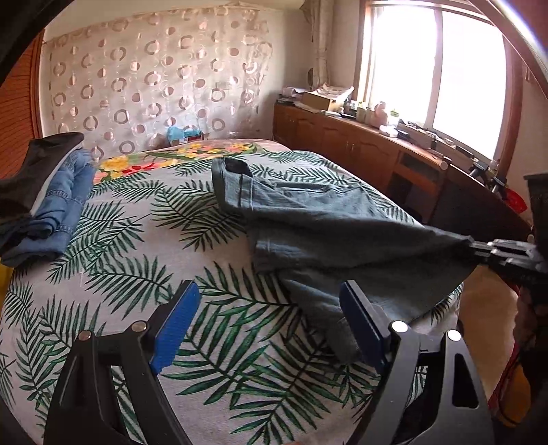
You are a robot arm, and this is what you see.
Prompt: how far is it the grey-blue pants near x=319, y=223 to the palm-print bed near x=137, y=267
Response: It comes to 202 mm.

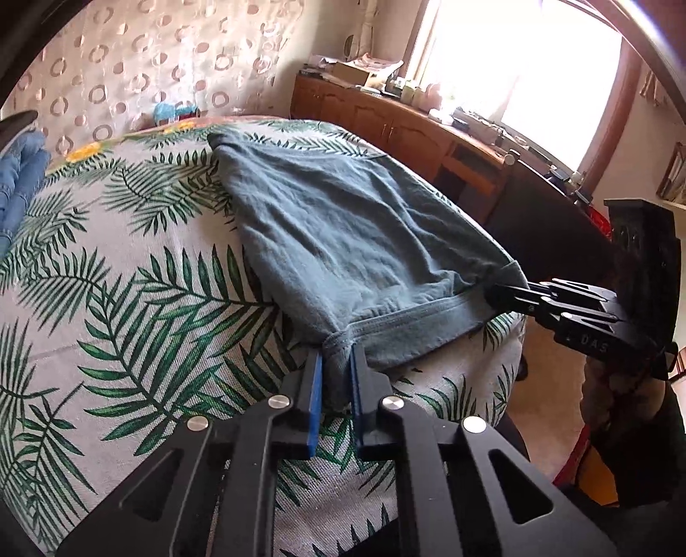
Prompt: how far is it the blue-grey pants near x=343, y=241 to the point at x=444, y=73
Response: It comes to 1932 mm.

